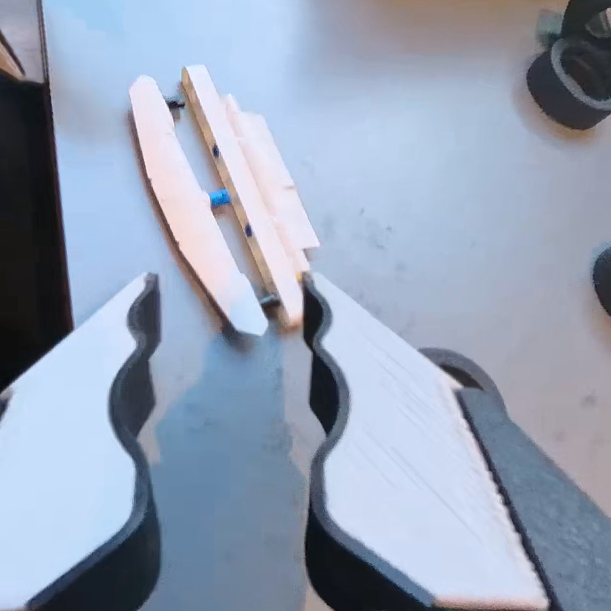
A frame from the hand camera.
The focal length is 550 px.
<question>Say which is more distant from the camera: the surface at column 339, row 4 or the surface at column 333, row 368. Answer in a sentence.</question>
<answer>Of the surface at column 339, row 4 and the surface at column 333, row 368, the one sitting further away is the surface at column 339, row 4.</answer>
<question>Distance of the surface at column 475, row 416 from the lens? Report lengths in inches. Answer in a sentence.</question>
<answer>The surface at column 475, row 416 is at a depth of 3.7 inches.</answer>
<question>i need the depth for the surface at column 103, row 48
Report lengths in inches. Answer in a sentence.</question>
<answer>The surface at column 103, row 48 lies at roughly 7.7 inches from the camera.</answer>
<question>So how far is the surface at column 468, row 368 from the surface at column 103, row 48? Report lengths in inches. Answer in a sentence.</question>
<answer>A string stretched from the surface at column 468, row 368 to the surface at column 103, row 48 would measure 6.6 inches.</answer>
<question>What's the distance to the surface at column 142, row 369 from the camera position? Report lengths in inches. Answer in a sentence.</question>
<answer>In camera coordinates, the surface at column 142, row 369 has a depth of 4.0 inches.</answer>
